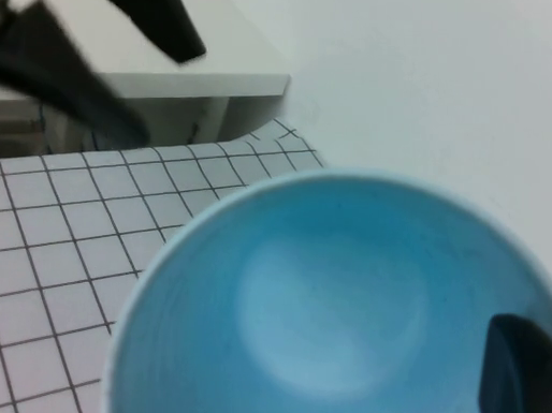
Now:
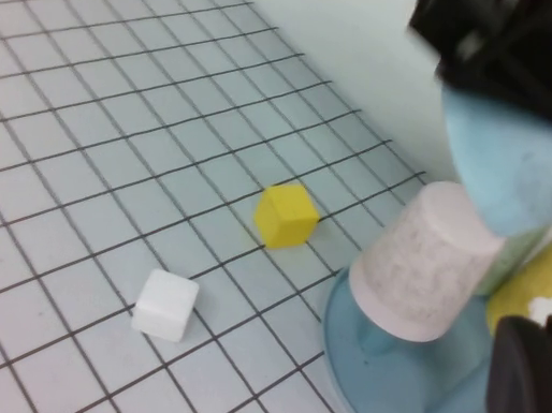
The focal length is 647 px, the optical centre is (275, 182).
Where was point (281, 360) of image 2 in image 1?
out of view
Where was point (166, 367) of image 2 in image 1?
out of view
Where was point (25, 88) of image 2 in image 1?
[113, 249]
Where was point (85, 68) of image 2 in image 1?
[171, 232]
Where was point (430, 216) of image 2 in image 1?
out of view
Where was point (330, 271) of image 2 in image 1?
out of view
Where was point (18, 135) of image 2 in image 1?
[99, 296]
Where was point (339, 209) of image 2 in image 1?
hidden
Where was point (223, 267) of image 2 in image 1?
out of view
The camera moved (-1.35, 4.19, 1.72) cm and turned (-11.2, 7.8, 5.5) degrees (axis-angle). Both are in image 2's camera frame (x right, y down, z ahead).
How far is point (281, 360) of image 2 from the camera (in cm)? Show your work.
Same point in image 1: out of view, so can't triangulate
Estimated depth ≈ 42.9 cm
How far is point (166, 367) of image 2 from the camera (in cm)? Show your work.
Same point in image 1: out of view, so can't triangulate
Estimated depth ≈ 40.1 cm
